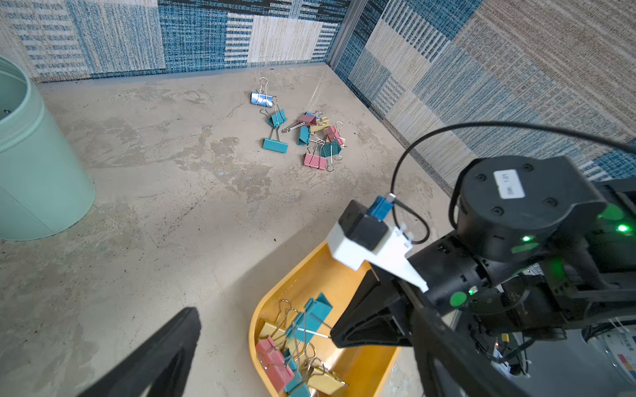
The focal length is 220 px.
1. Next: pixel (85, 99) or pixel (250, 51), which is closer to the camera? Format: JSON
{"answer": "pixel (85, 99)"}
2. What is the depth value of pixel (302, 343)? Report lengths in mm. Format: JSON
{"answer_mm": 289}
3. Report the depth value at pixel (381, 36). Report lengths in mm. Format: JSON
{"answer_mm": 667}
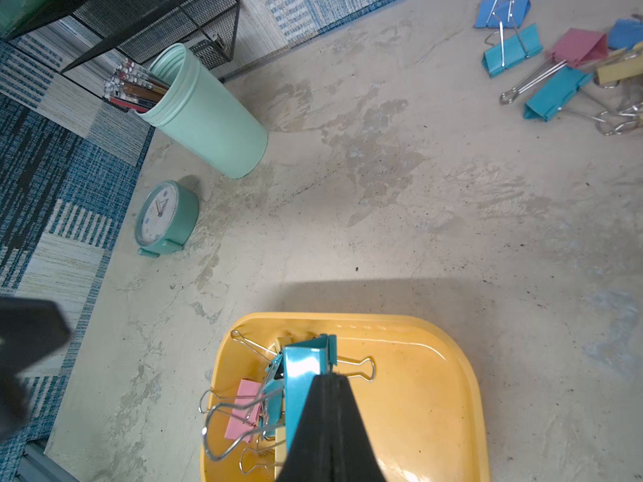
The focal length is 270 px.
4. Next: pixel (302, 23) or pixel (382, 371), which is closer to the camera? Format: JSON
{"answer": "pixel (382, 371)"}
5. What is the depth value of pixel (250, 417)? Report lengths in mm. Format: JSON
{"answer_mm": 283}
6. Report the depth value at pixel (201, 208). Report lengths in mm. Format: JSON
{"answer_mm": 503}
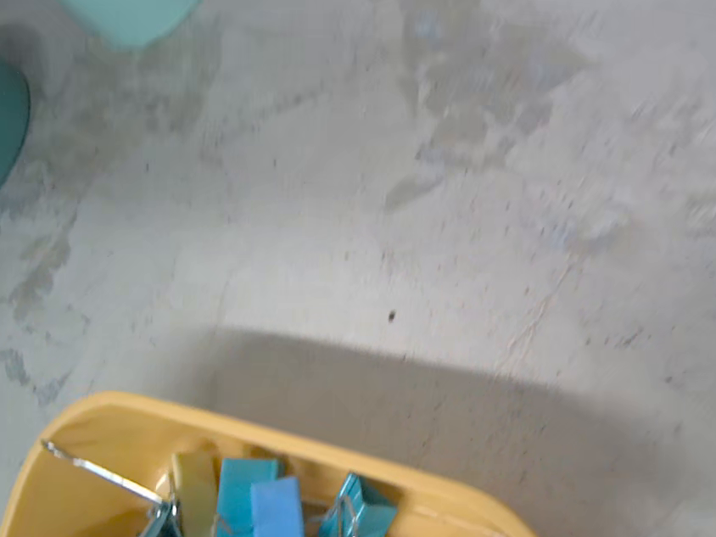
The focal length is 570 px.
7. Next: pixel (635, 489) or pixel (186, 439), which is closer to the camera? Format: JSON
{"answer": "pixel (635, 489)"}
8. What is the depth value of pixel (606, 125)? Report lengths in mm. Format: JSON
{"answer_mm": 256}
9. Report the depth value at pixel (357, 31). Report lengths in mm. Format: JSON
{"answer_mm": 349}
